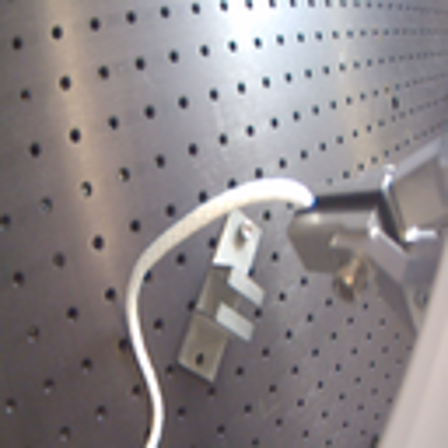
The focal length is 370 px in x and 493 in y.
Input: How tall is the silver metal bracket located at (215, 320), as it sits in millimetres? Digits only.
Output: 29
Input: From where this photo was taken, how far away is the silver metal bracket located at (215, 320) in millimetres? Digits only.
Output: 224
